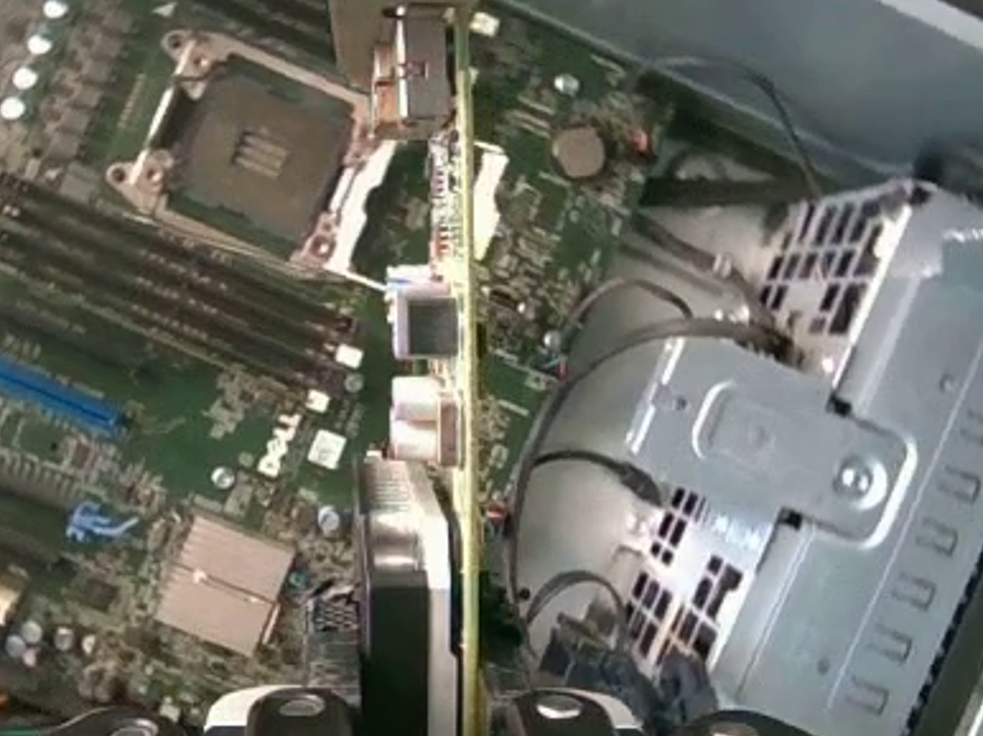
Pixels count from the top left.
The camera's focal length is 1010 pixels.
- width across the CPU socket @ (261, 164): 87 millimetres
